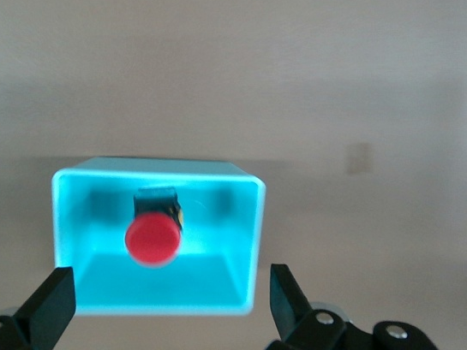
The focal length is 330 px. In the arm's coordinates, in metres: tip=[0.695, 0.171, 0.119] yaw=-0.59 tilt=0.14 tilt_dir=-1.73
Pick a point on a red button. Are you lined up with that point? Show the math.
Red button: pixel (153, 234)
Where the gripper would land: (174, 182)
Error right in the picture ≈ -0.015 m
Error up in the picture ≈ -0.012 m
Picture right, in the arm's axes = (cos(yaw), sin(yaw)) = (cos(-0.59), sin(-0.59)) = (0.831, -0.556)
Picture up, in the arm's axes = (-sin(yaw), cos(yaw)) = (0.556, 0.831)
Move = error right × picture right + error up × picture up = -0.015 × (0.831, -0.556) + (-0.012) × (0.556, 0.831) = (-0.019, -0.002) m
Goal = tip + move = (0.695, 0.171) + (-0.019, -0.002) = (0.676, 0.169) m
Length of the move = √((-0.019)² + (-0.002)²) = 0.019 m
Lined up (within 0.02 m)? 0.019 < 0.02, so yes
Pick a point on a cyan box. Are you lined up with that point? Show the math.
Cyan box: pixel (211, 276)
Where the gripper would land: (174, 182)
Error right in the picture ≈ 0.029 m
Error up in the picture ≈ -0.081 m
Picture right, in the arm's axes = (cos(yaw), sin(yaw)) = (cos(-0.59), sin(-0.59)) = (0.831, -0.556)
Picture up, in the arm's axes = (-sin(yaw), cos(yaw)) = (0.556, 0.831)
Move = error right × picture right + error up × picture up = 0.029 × (0.831, -0.556) + (-0.081) × (0.556, 0.831) = (-0.021, -0.083) m
Goal = tip + move = (0.695, 0.171) + (-0.021, -0.083) = (0.674, 0.088) m
Length of the move = √((-0.021)² + (-0.083)²) = 0.086 m
Lined up (within 0.02 m)? 0.086 ≥ 0.02, so no
